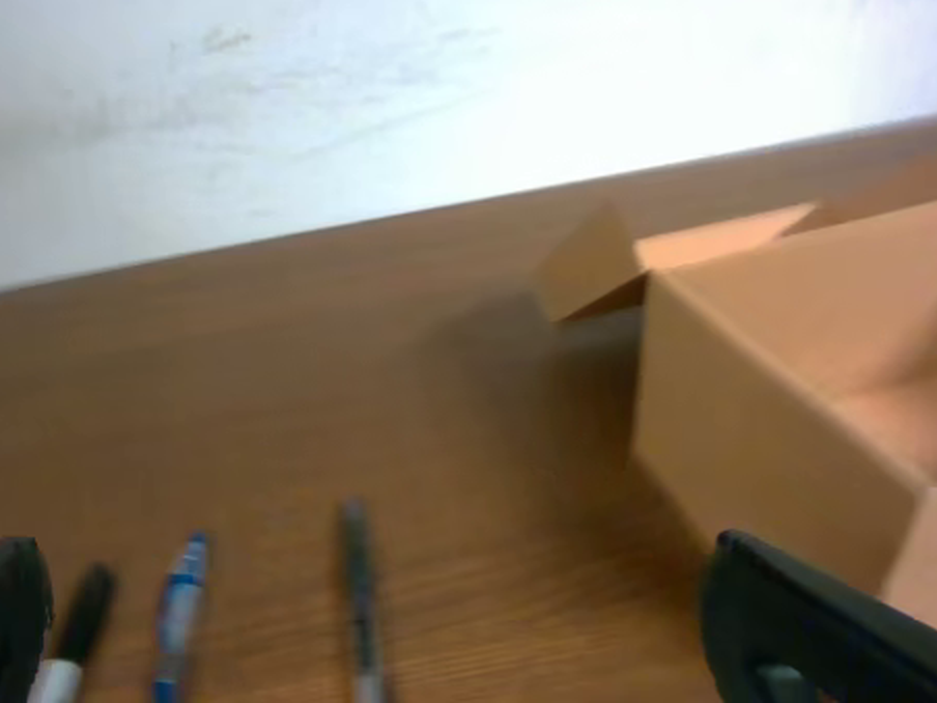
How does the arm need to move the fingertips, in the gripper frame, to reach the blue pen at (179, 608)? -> left: 84 millimetres, down: 152 millimetres, forward: 127 millimetres
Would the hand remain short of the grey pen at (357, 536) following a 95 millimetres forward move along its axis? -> yes
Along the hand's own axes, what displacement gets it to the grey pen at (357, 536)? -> left: 12 millimetres, down: 139 millimetres, forward: 155 millimetres
